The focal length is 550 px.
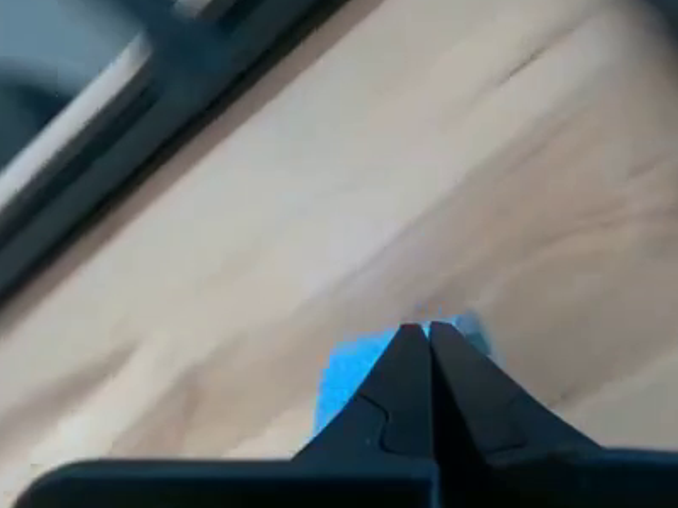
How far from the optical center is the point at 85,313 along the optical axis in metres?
0.232

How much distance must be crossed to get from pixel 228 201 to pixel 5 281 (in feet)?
0.344

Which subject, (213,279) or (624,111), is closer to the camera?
(624,111)

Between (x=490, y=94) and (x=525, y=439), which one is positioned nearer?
(x=525, y=439)

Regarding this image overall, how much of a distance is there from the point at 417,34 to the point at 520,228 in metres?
0.071

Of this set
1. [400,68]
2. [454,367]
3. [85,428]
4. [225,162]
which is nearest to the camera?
[454,367]

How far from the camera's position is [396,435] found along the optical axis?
6.4 centimetres

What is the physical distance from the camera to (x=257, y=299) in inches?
7.91

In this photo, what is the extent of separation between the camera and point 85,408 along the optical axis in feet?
0.760

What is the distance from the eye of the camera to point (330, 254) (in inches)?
7.48

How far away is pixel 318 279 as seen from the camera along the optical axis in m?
0.192

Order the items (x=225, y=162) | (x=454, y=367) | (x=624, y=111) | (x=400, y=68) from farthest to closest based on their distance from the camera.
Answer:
1. (x=225, y=162)
2. (x=400, y=68)
3. (x=624, y=111)
4. (x=454, y=367)

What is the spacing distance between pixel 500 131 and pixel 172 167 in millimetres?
123

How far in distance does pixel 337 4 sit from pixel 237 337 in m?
0.119

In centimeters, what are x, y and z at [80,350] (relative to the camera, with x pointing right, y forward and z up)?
(-10.7, 23.3, -4.0)

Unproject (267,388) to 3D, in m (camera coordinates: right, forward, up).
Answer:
(-0.025, 0.199, -0.048)

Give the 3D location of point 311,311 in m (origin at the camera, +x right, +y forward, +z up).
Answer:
(-0.009, 0.192, -0.020)

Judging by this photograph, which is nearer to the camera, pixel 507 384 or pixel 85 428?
pixel 507 384

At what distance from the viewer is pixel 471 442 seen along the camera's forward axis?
0.066m

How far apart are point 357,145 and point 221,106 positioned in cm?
5.3

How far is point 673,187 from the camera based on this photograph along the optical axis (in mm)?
150

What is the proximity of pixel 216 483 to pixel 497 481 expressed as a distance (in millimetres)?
36

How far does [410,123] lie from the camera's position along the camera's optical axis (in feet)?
0.588
